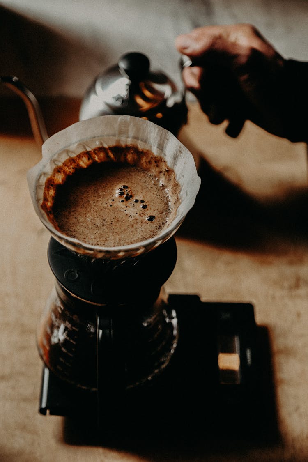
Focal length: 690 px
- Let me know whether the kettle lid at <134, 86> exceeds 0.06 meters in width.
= Yes
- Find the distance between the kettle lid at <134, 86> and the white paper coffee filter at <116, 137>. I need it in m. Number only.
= 0.159
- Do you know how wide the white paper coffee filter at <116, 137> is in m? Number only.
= 0.120
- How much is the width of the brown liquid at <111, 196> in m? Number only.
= 0.102
